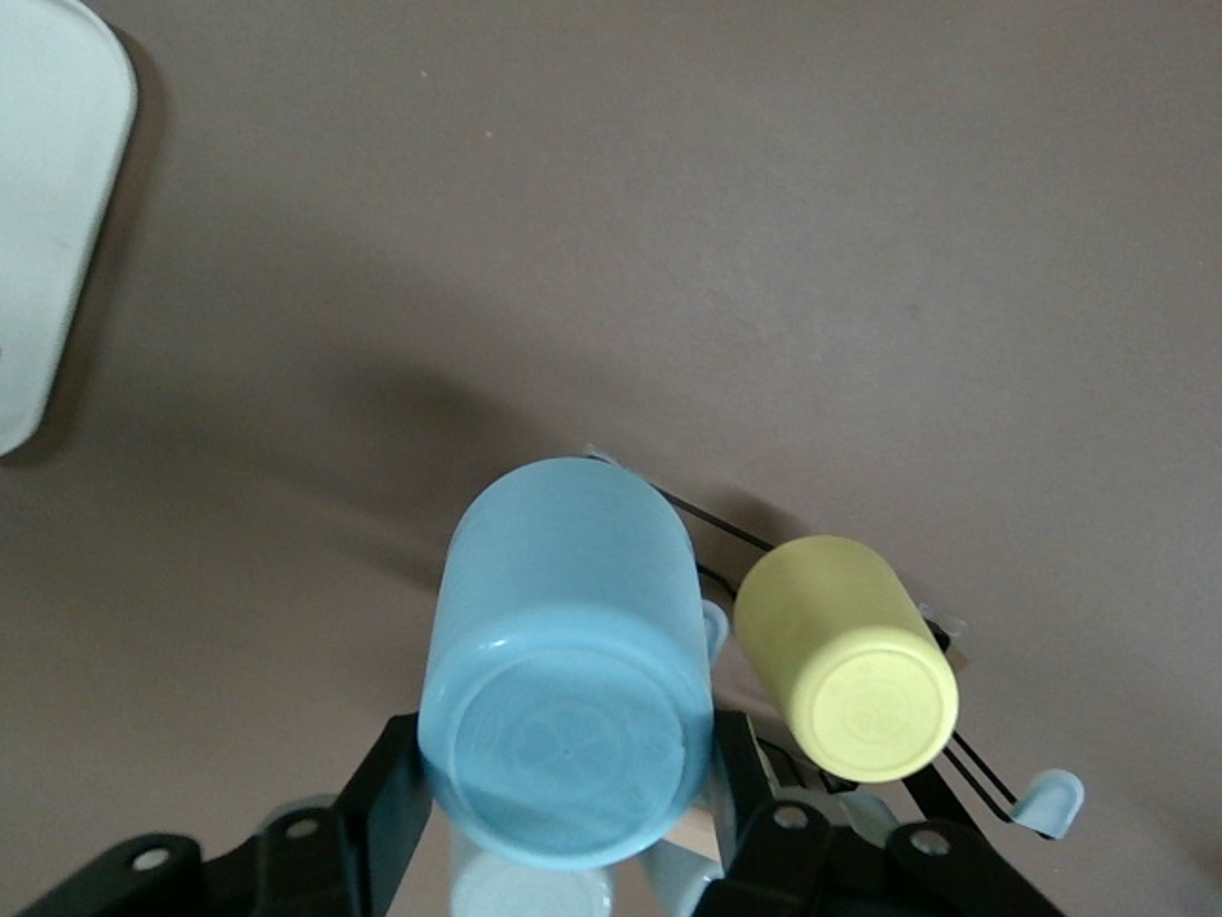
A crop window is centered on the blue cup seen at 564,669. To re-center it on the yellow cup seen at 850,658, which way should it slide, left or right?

right

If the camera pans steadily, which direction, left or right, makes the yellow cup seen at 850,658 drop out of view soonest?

left

